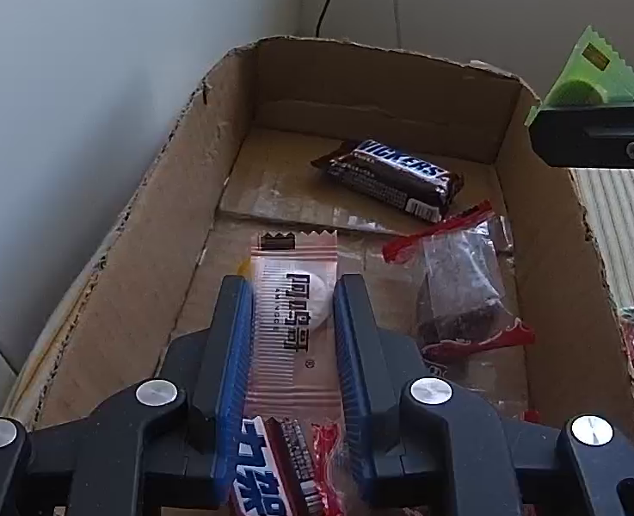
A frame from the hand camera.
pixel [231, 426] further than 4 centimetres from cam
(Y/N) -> Y
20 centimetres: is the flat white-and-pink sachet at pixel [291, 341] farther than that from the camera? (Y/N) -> N
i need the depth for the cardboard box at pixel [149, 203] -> Roughly 19.1 centimetres
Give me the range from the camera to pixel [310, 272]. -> Roughly 13.0 centimetres
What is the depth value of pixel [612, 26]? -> Roughly 57.5 centimetres
